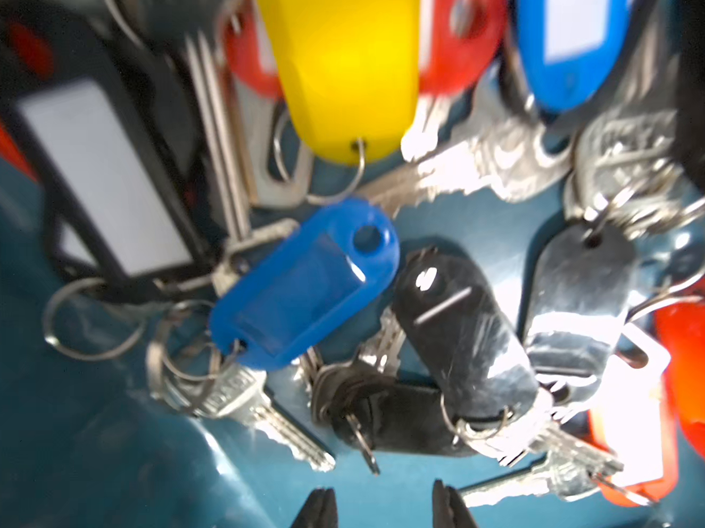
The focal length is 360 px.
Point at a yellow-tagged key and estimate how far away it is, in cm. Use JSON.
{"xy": [341, 18], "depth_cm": 5.1}
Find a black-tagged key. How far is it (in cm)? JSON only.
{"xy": [458, 330], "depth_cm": 8.4}
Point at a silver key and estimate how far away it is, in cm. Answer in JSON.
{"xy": [239, 399], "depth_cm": 9.3}
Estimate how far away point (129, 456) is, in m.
0.087
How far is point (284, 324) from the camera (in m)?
0.081
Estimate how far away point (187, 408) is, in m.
0.089
